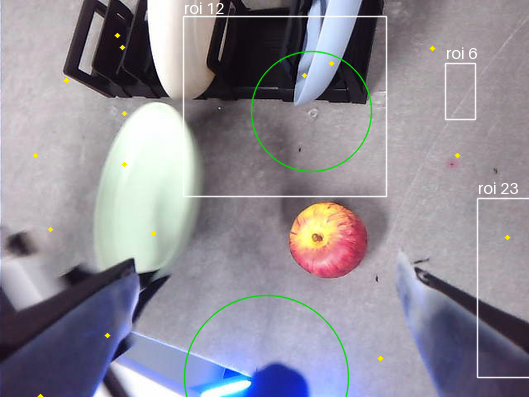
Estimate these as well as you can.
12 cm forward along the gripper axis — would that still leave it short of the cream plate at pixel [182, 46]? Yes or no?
yes
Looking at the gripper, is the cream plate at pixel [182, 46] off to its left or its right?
left
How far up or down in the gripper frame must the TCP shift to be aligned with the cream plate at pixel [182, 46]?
up by 7.7 cm
